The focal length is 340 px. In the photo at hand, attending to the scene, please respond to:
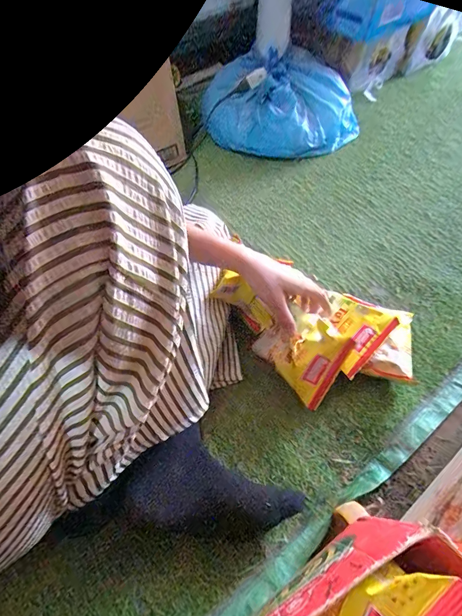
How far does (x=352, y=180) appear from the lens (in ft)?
2.48

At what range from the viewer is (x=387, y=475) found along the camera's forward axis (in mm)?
444

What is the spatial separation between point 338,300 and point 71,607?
52.0 centimetres

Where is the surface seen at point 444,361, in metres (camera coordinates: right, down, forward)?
(0.334, 0.084, 0.527)

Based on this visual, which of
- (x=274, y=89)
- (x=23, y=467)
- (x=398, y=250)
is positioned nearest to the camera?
(x=23, y=467)

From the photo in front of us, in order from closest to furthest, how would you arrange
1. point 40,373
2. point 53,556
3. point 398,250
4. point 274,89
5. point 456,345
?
point 40,373 → point 53,556 → point 456,345 → point 398,250 → point 274,89

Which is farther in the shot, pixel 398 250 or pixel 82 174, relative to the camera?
pixel 398 250

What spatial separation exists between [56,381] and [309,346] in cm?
34.2

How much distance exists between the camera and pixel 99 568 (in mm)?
390

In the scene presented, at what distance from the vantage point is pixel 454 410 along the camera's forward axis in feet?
1.59

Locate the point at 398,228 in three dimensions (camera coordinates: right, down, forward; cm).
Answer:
(33.8, -16.1, 67.8)

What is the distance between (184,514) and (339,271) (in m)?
0.47

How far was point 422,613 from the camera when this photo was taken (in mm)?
172

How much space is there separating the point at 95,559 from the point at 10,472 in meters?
0.25

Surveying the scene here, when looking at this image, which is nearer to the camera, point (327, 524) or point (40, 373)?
point (40, 373)

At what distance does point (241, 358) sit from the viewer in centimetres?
52.8

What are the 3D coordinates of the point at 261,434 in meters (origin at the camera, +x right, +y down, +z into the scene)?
(0.044, 0.181, 0.481)

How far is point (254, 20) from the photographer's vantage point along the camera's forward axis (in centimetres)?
74.6

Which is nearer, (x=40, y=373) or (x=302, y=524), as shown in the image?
(x=40, y=373)

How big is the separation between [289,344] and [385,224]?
1.233 ft

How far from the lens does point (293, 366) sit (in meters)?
0.48

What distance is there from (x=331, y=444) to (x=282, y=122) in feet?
2.16

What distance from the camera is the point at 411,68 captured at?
0.85 metres
